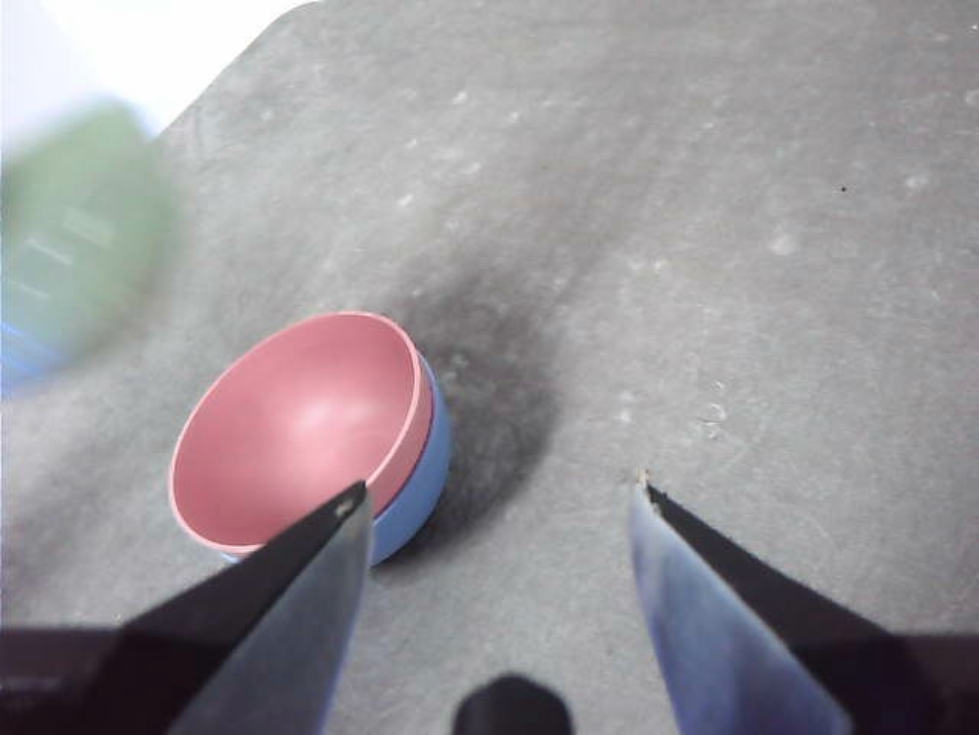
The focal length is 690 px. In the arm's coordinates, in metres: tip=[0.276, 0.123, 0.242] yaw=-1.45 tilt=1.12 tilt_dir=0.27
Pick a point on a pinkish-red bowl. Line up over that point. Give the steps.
Pinkish-red bowl: at (299, 431)
Spot straight below the gripper: below the image
Error right in the image ≈ -0.192 m
Error up in the image ≈ 0.189 m
Image right, in the arm's axes = (cos(yaw), sin(yaw)) = (cos(-1.45), sin(-1.45)) = (0.121, -0.993)
Image up, in the arm's axes = (-sin(yaw), cos(yaw)) = (0.993, 0.121)
Move = error right · image right + error up · image up = -0.192 · (0.121, -0.993) + 0.189 · (0.993, 0.121) = (0.164, 0.214) m
Target = tip + move = (0.276, 0.123) + (0.164, 0.214) = (0.440, 0.337) m
Distance to move = √(0.164² + 0.214²) = 0.270 m
Lined up before the move (within 0.02 m)? 0.270 ≥ 0.02, so no
